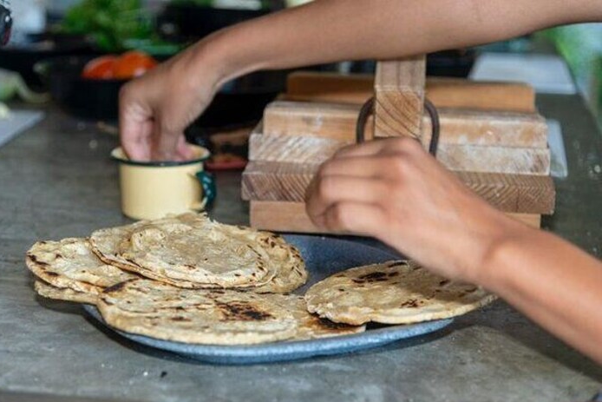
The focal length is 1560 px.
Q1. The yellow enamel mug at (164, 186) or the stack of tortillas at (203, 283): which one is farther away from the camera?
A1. The yellow enamel mug is further.

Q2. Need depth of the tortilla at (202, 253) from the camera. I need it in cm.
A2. Its depth is about 115.5 cm.

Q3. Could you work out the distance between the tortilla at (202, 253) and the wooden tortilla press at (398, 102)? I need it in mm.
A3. The distance is about 218 mm.

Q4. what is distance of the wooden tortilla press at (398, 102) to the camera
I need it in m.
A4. Approximately 1.249 m.

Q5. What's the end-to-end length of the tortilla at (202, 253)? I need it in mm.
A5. I'd put the tortilla at (202, 253) at 161 mm.

